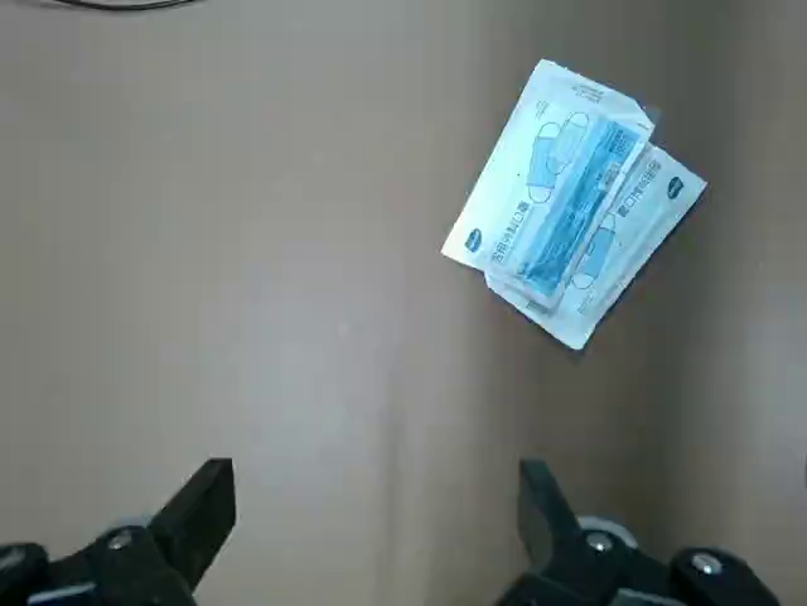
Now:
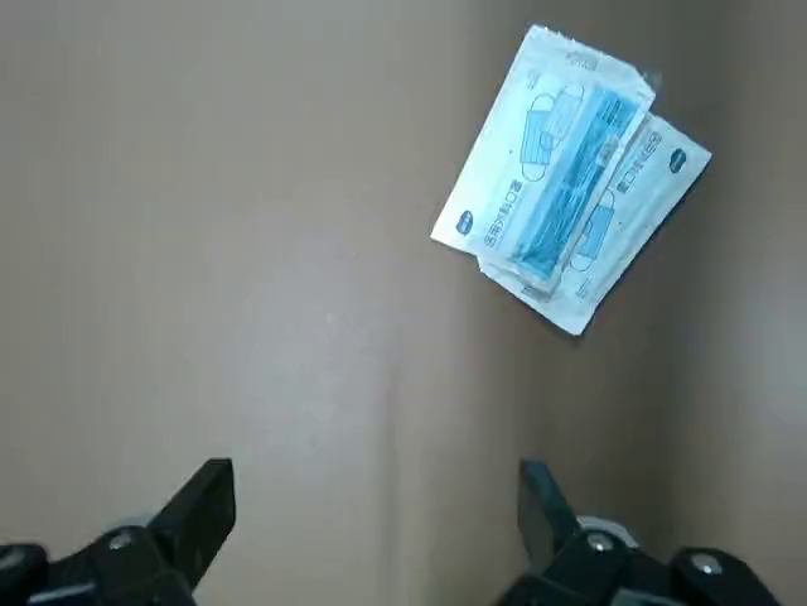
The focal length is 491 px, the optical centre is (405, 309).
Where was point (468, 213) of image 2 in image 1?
[477, 231]
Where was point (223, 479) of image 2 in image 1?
on the gripper
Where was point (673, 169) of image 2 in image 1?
[671, 196]
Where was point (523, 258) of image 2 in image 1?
[528, 275]
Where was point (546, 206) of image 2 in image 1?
[551, 226]
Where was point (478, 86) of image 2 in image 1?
[489, 113]
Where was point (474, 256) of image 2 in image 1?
[481, 272]
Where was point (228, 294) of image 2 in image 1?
[247, 302]
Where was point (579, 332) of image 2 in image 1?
[580, 346]
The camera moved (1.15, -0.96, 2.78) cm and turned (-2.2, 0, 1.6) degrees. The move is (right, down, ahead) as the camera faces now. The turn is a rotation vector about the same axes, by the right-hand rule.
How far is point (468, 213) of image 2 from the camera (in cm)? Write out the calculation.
In image 1: (477, 231)
Lens distortion: small
Without the rotation = (477, 231) rotated by (2.2, 0, -1.6) degrees = (475, 210)
Parallax in x = 475 - 468 = 7 px, too small to triangulate
Depth by eye ≈ 54.2 cm
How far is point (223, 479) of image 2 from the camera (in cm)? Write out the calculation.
In image 1: it moves with the camera, so can't triangulate
Depth by eye ≈ 13.4 cm
